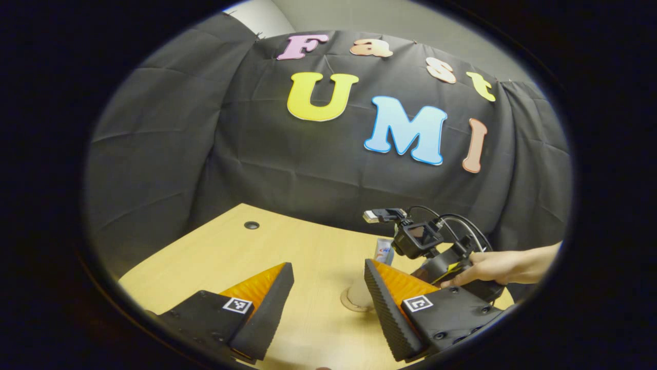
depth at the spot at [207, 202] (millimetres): 876
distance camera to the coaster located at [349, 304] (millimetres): 313
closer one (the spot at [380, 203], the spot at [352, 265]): spot at [352, 265]
